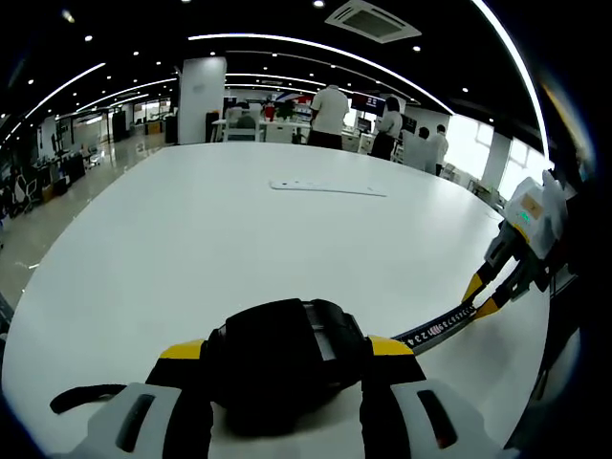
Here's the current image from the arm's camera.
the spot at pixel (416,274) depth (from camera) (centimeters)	23.6
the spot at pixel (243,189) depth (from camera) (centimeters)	37.0
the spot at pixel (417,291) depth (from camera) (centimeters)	21.2
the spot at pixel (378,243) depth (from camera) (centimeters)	28.2
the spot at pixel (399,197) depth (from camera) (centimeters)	47.5
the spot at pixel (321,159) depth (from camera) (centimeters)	66.4
